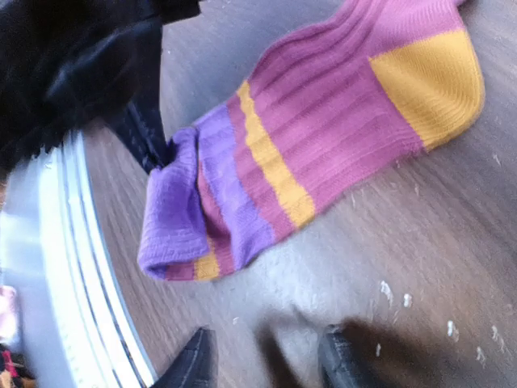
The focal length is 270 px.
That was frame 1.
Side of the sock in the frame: right.
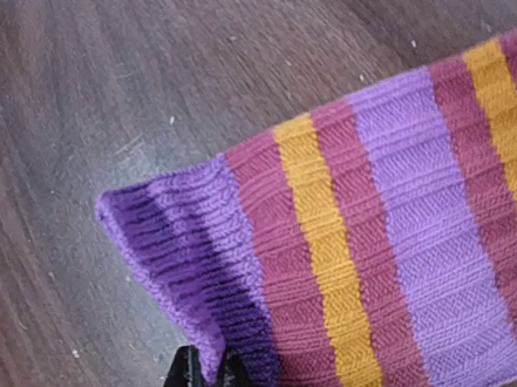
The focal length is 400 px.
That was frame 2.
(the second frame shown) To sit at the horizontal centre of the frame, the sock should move left.
